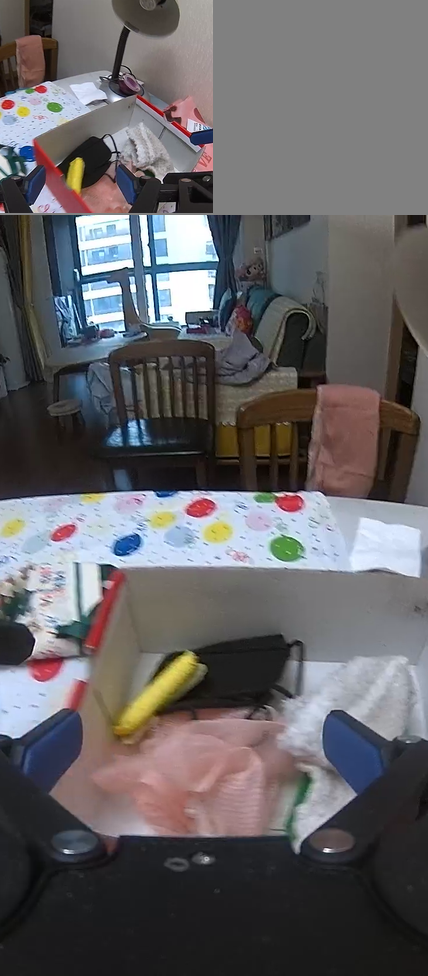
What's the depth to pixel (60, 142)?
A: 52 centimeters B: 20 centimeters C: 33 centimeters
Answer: C
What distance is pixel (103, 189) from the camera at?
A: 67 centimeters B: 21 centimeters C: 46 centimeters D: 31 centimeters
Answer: D
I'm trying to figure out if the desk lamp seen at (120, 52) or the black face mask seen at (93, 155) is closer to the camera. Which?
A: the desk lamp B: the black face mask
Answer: B
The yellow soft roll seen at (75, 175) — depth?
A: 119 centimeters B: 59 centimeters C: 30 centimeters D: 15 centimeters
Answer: C
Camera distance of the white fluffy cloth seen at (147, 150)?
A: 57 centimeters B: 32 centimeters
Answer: B
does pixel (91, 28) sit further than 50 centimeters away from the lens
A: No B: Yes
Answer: B
